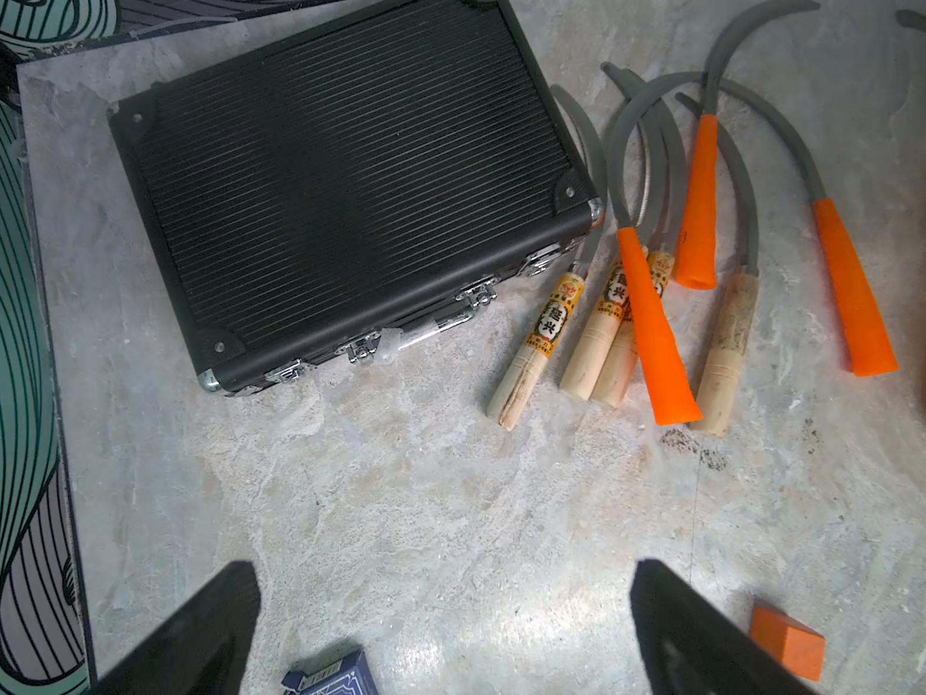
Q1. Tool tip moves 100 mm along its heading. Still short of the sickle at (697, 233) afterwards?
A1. yes

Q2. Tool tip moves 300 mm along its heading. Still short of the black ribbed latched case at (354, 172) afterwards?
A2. no

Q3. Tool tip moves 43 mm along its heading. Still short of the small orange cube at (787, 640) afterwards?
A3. yes

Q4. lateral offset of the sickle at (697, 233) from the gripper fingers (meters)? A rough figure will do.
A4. 0.21 m to the right

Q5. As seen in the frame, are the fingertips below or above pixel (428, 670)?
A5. above

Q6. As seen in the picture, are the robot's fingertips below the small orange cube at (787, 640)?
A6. no

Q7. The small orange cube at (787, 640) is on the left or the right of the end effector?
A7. right

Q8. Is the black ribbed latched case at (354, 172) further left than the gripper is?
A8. yes

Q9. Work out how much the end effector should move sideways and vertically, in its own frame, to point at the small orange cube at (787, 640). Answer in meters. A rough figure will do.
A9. 0.25 m to the right, 0.21 m down

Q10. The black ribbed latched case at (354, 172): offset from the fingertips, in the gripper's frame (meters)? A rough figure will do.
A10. 0.06 m to the left, 0.07 m up, 0.23 m forward

